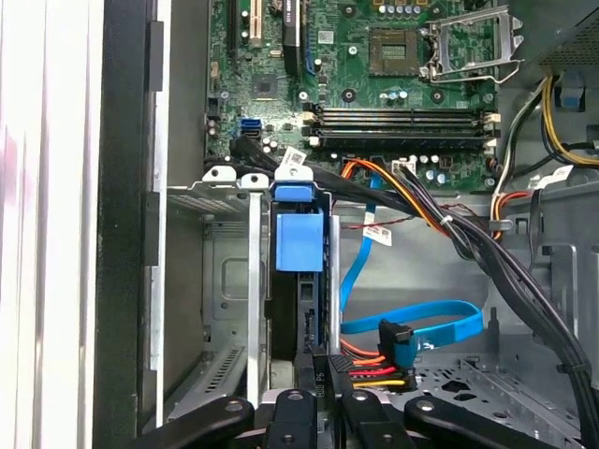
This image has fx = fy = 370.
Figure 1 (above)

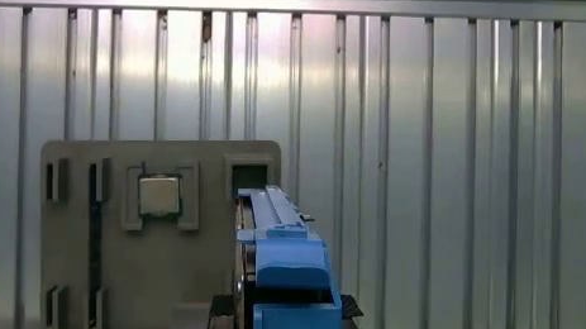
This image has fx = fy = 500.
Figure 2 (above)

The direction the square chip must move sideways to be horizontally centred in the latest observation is right.
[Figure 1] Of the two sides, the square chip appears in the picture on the right.
